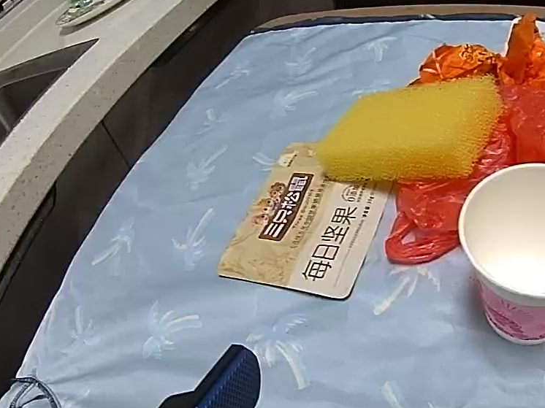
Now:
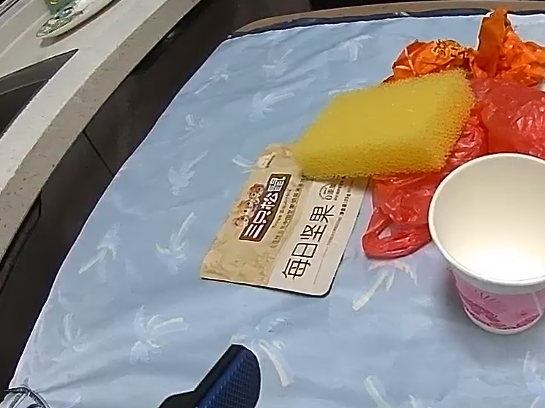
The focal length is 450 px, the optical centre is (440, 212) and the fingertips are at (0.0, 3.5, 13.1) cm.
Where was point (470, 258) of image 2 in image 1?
[499, 268]
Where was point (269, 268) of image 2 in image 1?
[289, 269]
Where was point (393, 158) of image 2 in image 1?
[419, 163]
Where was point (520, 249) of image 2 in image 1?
out of view
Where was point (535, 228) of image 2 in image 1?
out of view
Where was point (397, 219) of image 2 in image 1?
[421, 224]
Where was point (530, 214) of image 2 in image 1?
out of view
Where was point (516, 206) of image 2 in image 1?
out of view
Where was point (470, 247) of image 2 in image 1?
[499, 257]
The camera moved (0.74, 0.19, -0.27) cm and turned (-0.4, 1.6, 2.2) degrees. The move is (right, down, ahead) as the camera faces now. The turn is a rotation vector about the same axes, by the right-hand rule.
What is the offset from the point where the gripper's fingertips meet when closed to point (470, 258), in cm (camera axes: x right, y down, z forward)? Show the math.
In image 1: (499, 268)
Lens distortion: small
With the camera's turn undone = (499, 268) rotated by (0.4, -1.6, -2.2) degrees = (488, 263)
Disparity in x = 488 - 470 = 18 px
Pixels from centre = 488 - 440 = 48 px
Depth = (focal length * move right - pixels from centre * move ahead) / disparity = (450 * 0.74 - 48 * (-0.27)) / 18 = (333 - (-12.96)) / 18 = 345.96 / 18 = 19.2 cm
Right of the camera = (x - centre x) * depth / focal length = (470 - 440) * 19.2 / 450 = 1.3 cm
Down from the camera = (y - centre y) * depth / focal length = (258 - 212) * 19.2 / 450 = 2.0 cm
From the fingertips = (right, down, depth) - fingertips = (1.3, 2.0, 19.2) - (0.0, 3.5, 13.1) = (1.3, -1.5, 6.1) cm
Between the fingers? no
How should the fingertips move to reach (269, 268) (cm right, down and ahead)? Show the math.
In image 1: (289, 269)
Lens distortion: small
With the camera's turn undone = (289, 269) rotated by (0.4, -1.6, -2.2) degrees = (277, 272)
Disparity in x = 277 - 269 = 8 px, too small to triangulate
Depth by eye ~ 28.5 cm
Right of the camera ~ -11.4 cm
Down from the camera ~ 3.8 cm
From the fingertips = (right, down, depth) - fingertips = (-11.4, 3.8, 28.5) - (0.0, 3.5, 13.1) = (-11.4, 0.3, 15.4) cm
Between the fingers? no
